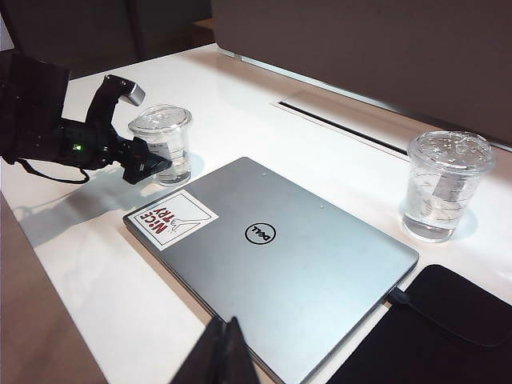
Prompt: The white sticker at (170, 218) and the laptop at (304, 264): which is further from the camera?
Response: the white sticker

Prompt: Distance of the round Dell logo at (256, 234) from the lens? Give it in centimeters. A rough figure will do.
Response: about 47cm

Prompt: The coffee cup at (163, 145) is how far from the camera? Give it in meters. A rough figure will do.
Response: about 0.54m

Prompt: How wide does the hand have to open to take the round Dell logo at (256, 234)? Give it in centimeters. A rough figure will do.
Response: about 4cm

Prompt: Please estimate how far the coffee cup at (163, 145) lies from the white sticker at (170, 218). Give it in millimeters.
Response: about 115mm

